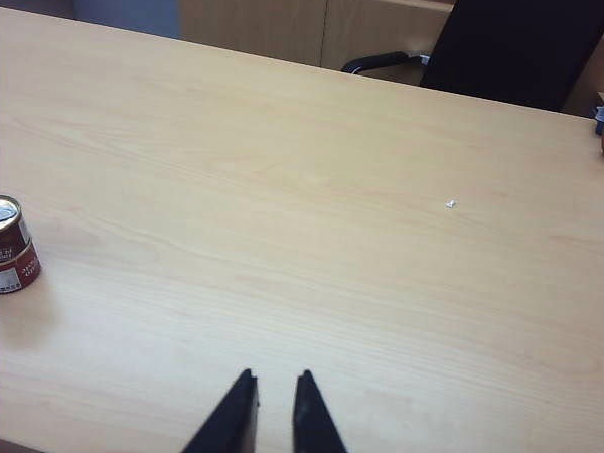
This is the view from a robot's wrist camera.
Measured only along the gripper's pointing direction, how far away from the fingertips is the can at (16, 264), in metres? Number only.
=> 0.253
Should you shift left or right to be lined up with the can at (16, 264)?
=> left
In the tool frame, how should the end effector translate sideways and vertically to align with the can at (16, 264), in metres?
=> 0.264 left, 0.171 down
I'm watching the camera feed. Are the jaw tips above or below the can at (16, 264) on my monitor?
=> below
